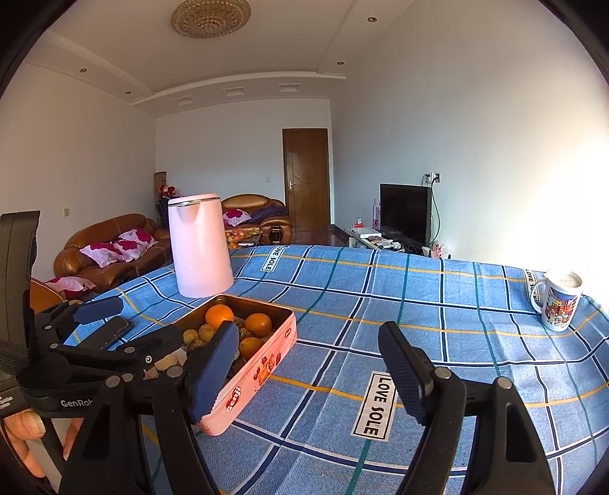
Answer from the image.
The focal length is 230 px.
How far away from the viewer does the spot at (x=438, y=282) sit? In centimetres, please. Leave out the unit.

41.4

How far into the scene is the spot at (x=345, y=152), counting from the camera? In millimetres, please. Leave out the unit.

3530

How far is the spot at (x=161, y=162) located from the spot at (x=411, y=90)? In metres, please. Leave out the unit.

4.369

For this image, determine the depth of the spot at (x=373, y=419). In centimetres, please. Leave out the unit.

19.1

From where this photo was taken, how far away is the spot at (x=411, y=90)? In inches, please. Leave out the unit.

59.4

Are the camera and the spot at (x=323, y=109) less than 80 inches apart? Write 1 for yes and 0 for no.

0

